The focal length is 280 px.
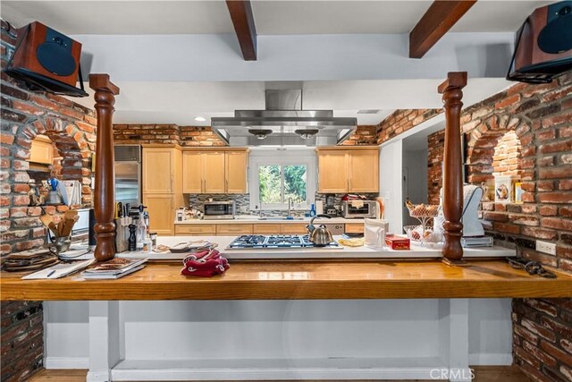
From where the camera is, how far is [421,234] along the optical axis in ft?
7.52

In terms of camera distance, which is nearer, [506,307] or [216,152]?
[506,307]

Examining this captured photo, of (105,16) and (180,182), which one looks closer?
(105,16)

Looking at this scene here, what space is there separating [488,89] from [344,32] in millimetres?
1255

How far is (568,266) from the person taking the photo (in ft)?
5.66

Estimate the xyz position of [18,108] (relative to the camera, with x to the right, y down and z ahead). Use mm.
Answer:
(-1829, -562, 1886)

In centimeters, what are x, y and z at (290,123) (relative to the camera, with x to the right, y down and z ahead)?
(4, -50, 204)

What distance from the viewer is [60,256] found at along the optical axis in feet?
6.55

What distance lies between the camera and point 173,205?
4551 millimetres

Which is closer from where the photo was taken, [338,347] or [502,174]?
[338,347]

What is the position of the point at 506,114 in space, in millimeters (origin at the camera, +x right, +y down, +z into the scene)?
(1745, -609, 2186)

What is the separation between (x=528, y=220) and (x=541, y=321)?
70cm

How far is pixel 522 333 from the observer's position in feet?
6.87

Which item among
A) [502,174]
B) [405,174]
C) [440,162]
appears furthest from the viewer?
[405,174]

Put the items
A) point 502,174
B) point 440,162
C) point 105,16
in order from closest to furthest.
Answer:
point 105,16, point 502,174, point 440,162

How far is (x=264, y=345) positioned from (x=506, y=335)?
192 centimetres

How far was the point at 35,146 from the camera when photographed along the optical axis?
340cm

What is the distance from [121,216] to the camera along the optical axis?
7.06ft

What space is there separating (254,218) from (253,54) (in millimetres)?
3275

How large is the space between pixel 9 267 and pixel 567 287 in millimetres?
3383

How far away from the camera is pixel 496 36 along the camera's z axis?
2.04m

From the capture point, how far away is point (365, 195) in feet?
16.6

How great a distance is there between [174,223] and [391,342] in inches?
142
